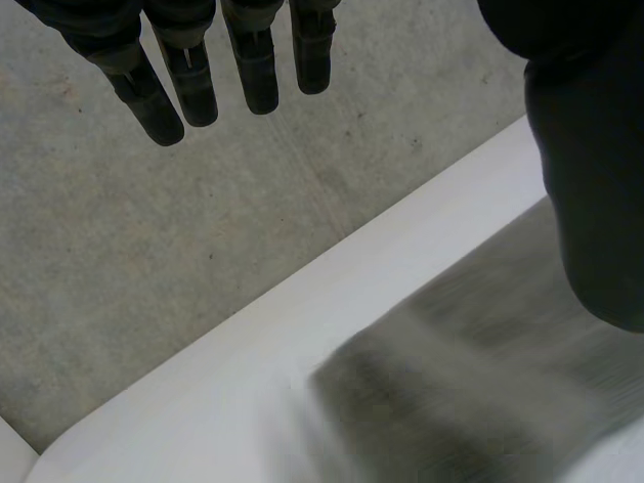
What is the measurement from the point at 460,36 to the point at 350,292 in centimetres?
56.8

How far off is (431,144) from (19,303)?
2.345 ft

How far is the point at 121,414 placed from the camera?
534 millimetres

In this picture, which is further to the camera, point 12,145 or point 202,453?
point 12,145

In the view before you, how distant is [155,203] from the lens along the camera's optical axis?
1.997ft

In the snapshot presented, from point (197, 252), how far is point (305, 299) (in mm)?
202

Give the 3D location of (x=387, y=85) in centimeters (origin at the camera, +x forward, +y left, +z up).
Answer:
(71.9, -11.7, 28.0)

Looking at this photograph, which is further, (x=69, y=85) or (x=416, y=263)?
(x=69, y=85)

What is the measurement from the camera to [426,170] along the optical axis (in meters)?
0.761

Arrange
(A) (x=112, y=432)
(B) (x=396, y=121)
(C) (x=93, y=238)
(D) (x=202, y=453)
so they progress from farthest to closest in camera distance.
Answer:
(B) (x=396, y=121)
(C) (x=93, y=238)
(A) (x=112, y=432)
(D) (x=202, y=453)

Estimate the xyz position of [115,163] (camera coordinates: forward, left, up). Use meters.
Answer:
(0.584, 0.301, 0.114)

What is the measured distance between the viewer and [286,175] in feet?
2.208

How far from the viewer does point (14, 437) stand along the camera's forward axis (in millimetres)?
549

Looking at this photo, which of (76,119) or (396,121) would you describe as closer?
(76,119)

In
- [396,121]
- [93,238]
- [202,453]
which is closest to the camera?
[202,453]

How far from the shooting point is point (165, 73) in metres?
0.591

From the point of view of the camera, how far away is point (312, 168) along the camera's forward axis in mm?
688

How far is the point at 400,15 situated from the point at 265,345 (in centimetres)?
61.3

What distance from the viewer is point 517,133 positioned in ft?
2.396

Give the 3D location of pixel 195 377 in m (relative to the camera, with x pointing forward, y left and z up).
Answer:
(0.516, 0.164, -0.175)

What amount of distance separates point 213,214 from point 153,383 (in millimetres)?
266

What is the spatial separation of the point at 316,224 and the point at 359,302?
259 millimetres

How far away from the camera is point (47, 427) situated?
1.916 feet
